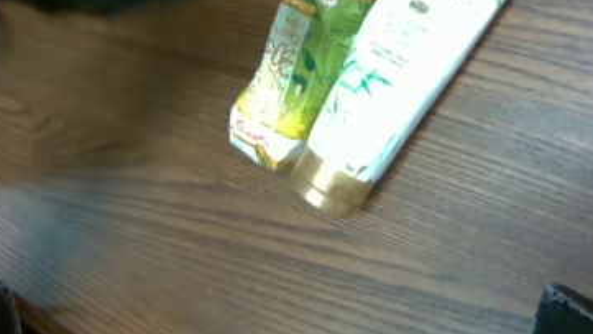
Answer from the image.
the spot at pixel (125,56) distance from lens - 45.7 cm
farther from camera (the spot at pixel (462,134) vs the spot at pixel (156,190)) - the spot at pixel (156,190)
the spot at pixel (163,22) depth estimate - 43.5 cm
